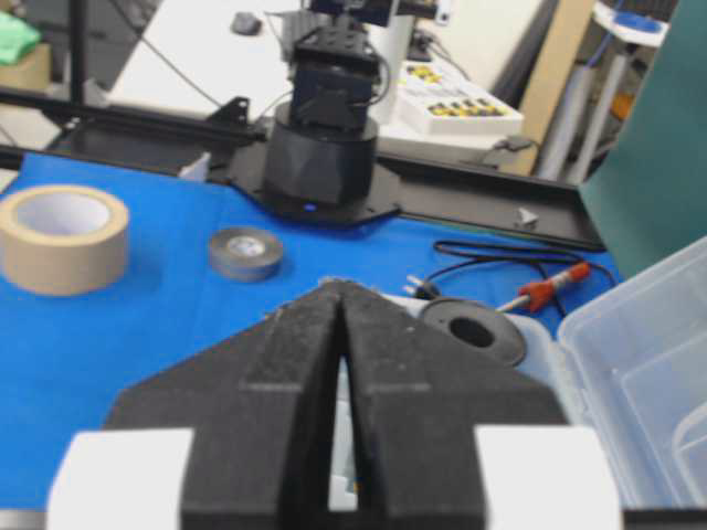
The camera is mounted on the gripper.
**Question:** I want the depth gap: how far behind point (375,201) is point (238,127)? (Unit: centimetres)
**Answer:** 18.2

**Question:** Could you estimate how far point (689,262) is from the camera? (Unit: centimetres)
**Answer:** 48.6

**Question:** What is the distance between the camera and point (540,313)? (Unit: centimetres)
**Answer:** 69.2

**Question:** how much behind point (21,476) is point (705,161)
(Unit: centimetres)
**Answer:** 17.0

